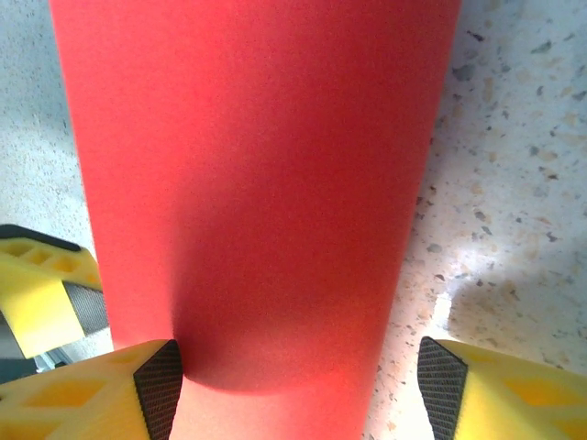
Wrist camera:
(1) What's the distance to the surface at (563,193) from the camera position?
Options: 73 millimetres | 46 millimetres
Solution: 73 millimetres
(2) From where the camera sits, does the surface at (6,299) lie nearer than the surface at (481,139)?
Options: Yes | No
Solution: No
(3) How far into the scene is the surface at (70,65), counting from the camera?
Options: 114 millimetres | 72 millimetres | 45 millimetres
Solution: 72 millimetres
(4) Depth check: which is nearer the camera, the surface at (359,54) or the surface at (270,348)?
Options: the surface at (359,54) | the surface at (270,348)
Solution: the surface at (359,54)
